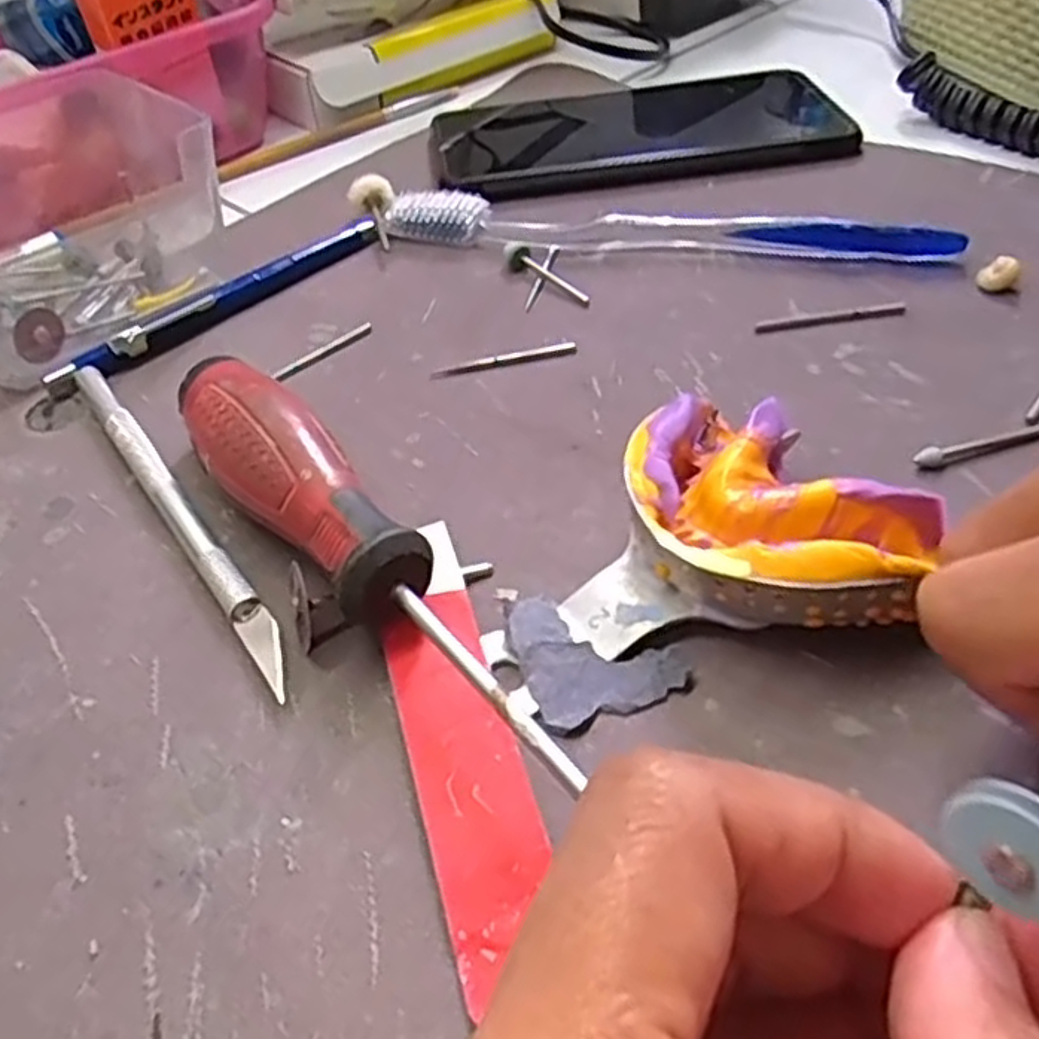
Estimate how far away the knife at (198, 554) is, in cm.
23.9
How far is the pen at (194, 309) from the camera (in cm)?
31.3
